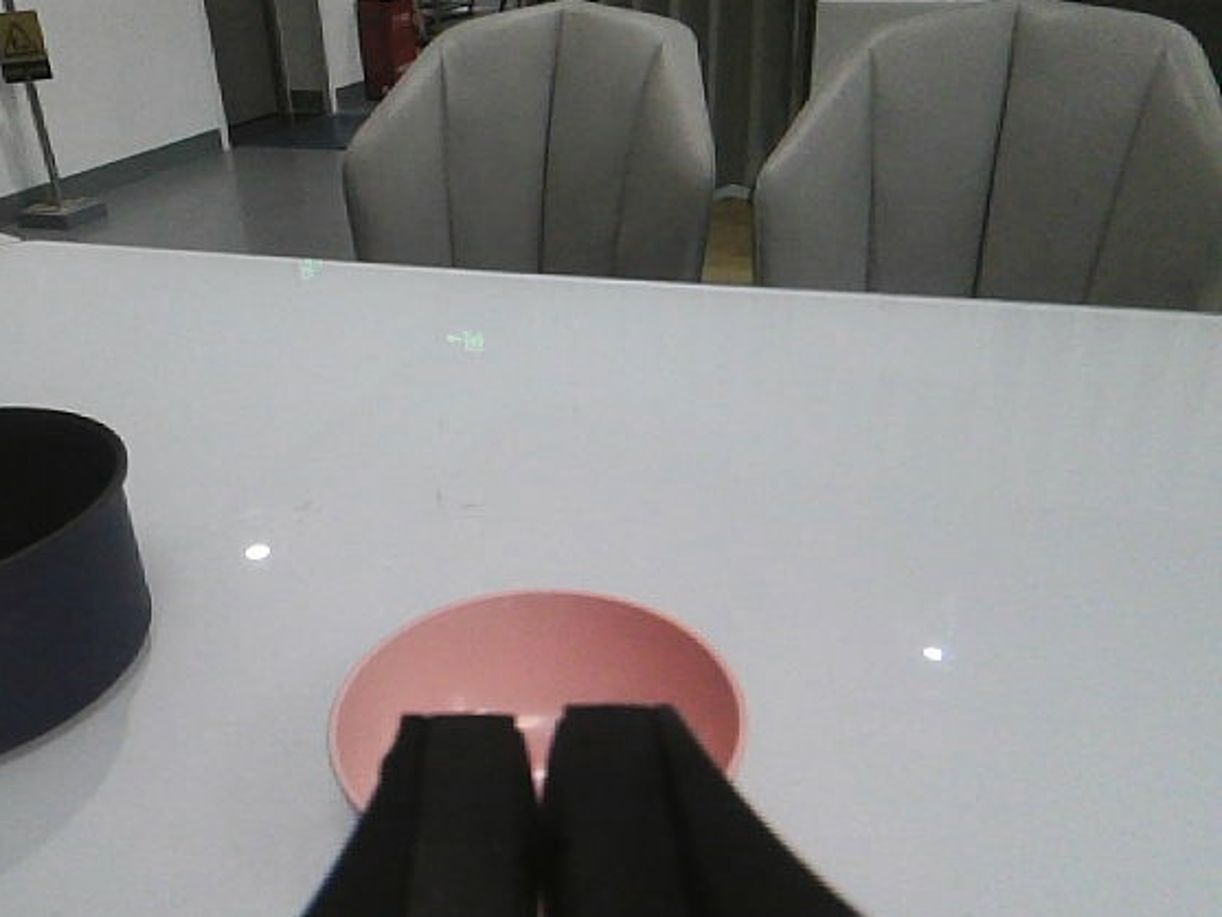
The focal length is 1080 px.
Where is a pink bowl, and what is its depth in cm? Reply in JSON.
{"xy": [527, 654], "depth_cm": 41.0}
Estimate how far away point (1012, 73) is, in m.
1.15
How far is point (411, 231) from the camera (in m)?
1.39
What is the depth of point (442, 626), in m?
0.40
